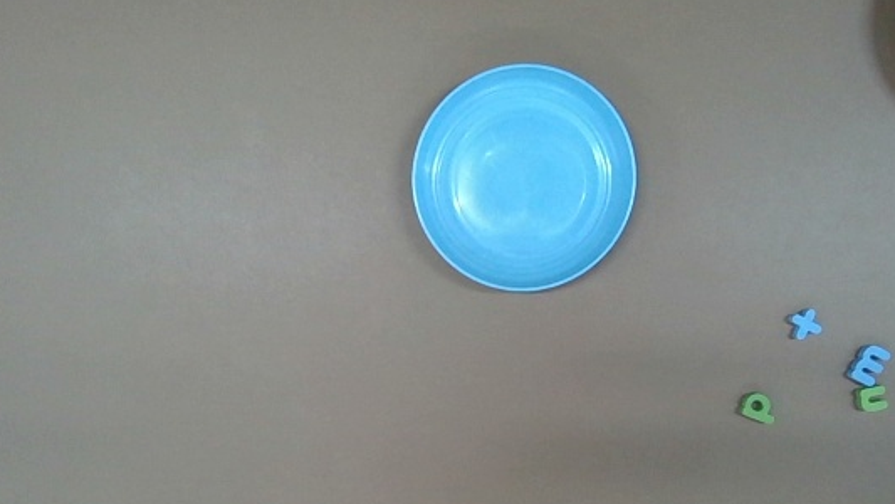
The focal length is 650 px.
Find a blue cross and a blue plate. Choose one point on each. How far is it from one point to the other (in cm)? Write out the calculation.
Blue cross: pixel (805, 323), depth ~ 60.9 cm
Blue plate: pixel (524, 155), depth ~ 59.7 cm
Gap in the image plane ~ 30.7 cm
Depth gap = 60.9 - 59.7 = 1.2 cm
Distance = sqrt(gap in the image plane**2 + depth gap**2) = sqrt(30.7**2 + 1.2**2) = 30.7 cm
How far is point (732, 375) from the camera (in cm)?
62.0
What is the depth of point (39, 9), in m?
0.60
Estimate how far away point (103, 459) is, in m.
0.65
